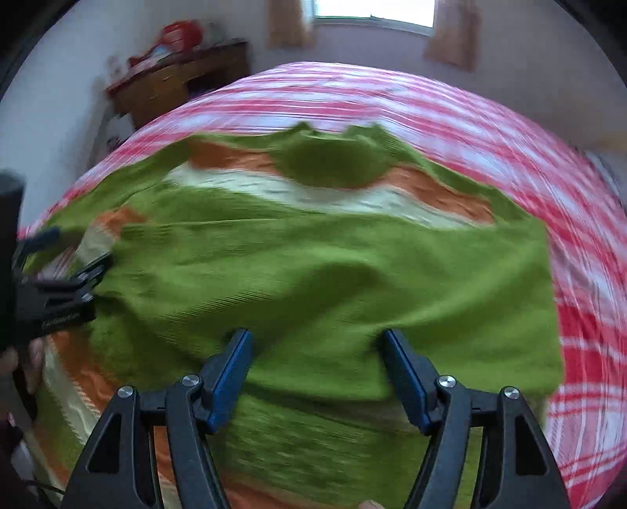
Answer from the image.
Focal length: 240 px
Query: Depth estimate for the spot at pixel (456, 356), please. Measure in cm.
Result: Roughly 10.6 centimeters from the viewpoint.
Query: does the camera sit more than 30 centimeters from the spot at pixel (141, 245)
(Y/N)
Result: N
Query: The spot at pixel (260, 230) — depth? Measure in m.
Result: Maybe 0.150 meters.
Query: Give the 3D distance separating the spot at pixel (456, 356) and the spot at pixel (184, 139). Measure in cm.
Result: Approximately 34.2 centimeters.
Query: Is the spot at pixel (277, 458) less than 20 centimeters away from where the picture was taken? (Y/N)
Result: Y
